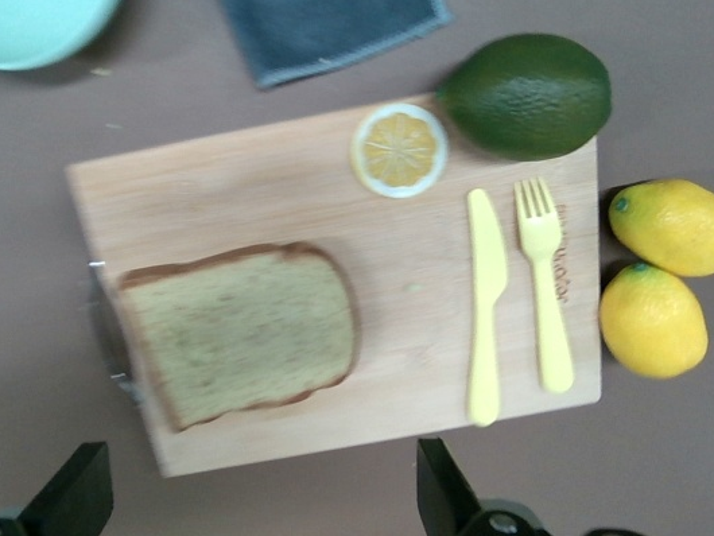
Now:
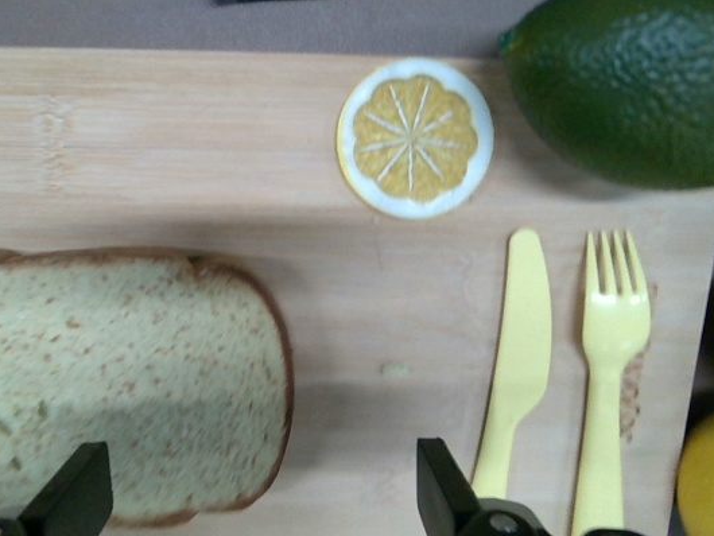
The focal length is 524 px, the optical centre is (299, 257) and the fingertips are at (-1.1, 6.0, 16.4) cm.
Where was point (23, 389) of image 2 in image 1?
[204, 340]
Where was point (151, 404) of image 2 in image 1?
[276, 334]
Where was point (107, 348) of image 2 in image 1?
[245, 308]
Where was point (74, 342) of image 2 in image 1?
[227, 308]
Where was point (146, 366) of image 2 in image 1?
[269, 314]
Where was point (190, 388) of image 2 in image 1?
[297, 321]
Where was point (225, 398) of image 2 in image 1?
[318, 322]
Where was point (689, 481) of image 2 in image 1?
[605, 316]
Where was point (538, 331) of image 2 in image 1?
[495, 248]
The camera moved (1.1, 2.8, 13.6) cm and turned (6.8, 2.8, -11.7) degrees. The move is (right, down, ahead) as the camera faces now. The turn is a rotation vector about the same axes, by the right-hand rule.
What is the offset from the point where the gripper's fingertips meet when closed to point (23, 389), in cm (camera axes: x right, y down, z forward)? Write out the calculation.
Match in image 1: (204, 340)
Lens distortion: small
With the camera's turn undone = (204, 340) rotated by (-6.8, -2.8, 11.7) degrees = (153, 381)
Shift in x = 153 - 23 = 130 px
Pixels from centre = 153 - 299 = -146 px
Depth = (focal length × move right - pixels from centre × move ahead) / shift = (524 × 1.1 - (-146) × 13.6) / 130 = (576.4 - (-1985.6)) / 130 = 2562 / 130 = 19.7 cm
Right of the camera = (x - centre x) × depth / focal length = (23 - 299) × 19.7 / 524 = -10.4 cm
Down from the camera = (y - centre y) × depth / focal length = (389 - 257) × 19.7 / 524 = 5.0 cm
Offset = (right, down, depth) - fingertips = (-10.4, 5.0, 19.7) - (-1.1, 6.0, 16.4) = (-9.3, -1.0, 3.3) cm
Between the fingers? no
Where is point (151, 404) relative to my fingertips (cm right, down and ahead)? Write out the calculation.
Match in image 1: (276, 334)
Lens distortion: small
With the camera's turn undone = (276, 334) rotated by (-6.8, -2.8, 11.7) degrees = (227, 390)
Shift in x = 227 - 151 = 76 px
Pixels from centre = 227 - 299 = -72 px
Depth = (focal length × move right - pixels from centre × move ahead) / shift = (524 × 1.1 - (-72) × 13.6) / 76 = (576.4 - (-979.2)) / 76 = 1555.6 / 76 = 20.5 cm
Right of the camera = (x - centre x) × depth / focal length = (151 - 299) × 20.5 / 524 = -5.8 cm
Down from the camera = (y - centre y) × depth / focal length = (404 - 257) × 20.5 / 524 = 5.8 cm
Offset = (right, down, depth) - fingertips = (-5.8, 5.8, 20.5) - (-1.1, 6.0, 16.4) = (-4.7, -0.2, 4.1) cm
Between the fingers? no
